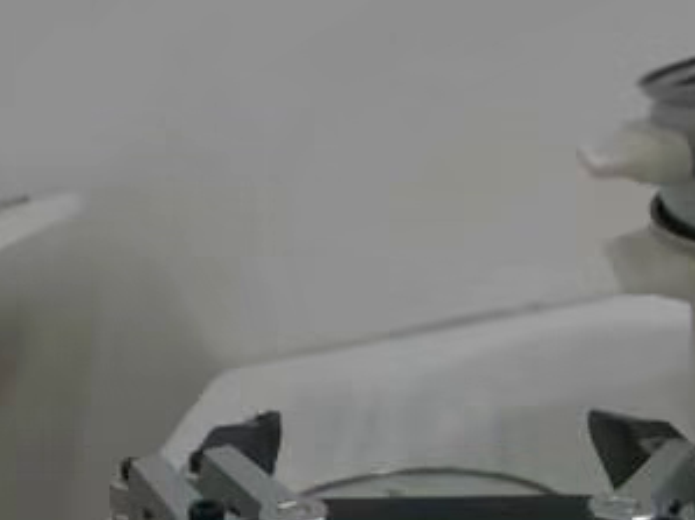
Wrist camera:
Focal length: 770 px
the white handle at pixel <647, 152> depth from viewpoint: 0.361 meters
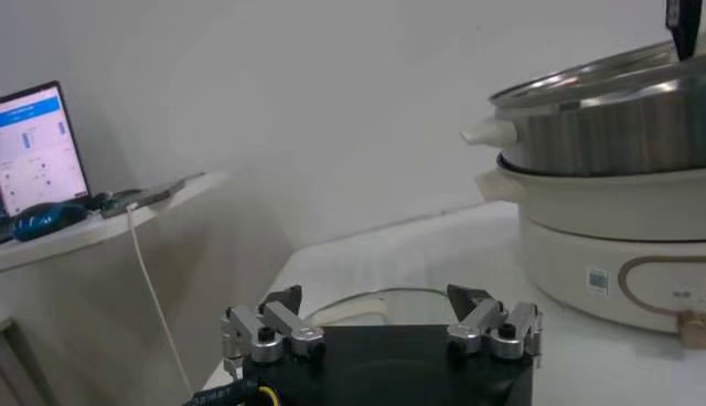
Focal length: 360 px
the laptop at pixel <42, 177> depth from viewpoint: 0.705 meters
